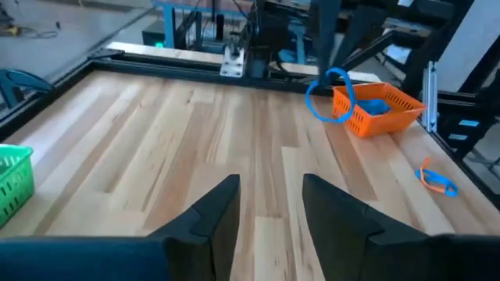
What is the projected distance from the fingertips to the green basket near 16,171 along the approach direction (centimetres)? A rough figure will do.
14 cm
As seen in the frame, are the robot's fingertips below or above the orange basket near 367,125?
Below
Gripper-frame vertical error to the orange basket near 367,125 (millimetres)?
68 mm down
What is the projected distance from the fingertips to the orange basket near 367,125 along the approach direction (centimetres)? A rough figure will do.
33 cm
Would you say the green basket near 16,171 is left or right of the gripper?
Left
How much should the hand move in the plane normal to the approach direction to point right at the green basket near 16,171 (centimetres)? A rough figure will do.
26 cm left, then 6 cm down
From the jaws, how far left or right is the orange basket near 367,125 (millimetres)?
193 mm right
